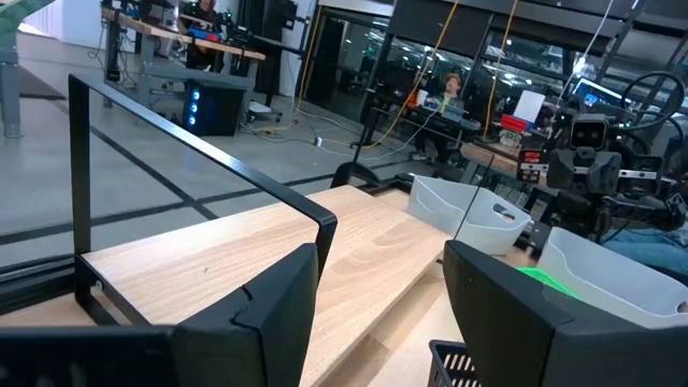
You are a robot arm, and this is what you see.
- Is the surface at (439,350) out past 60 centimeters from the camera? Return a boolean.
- False
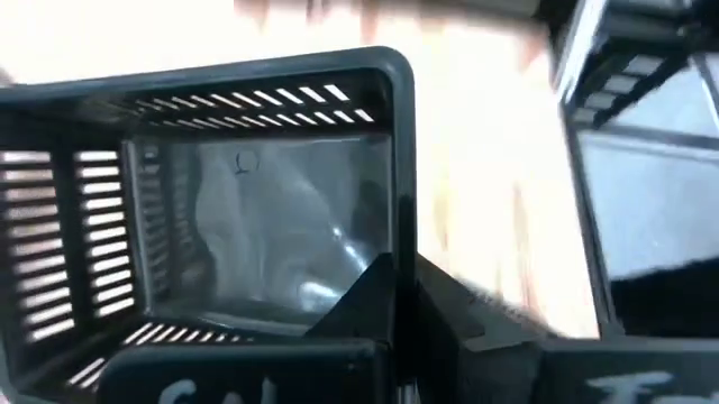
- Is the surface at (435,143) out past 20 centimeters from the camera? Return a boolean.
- True
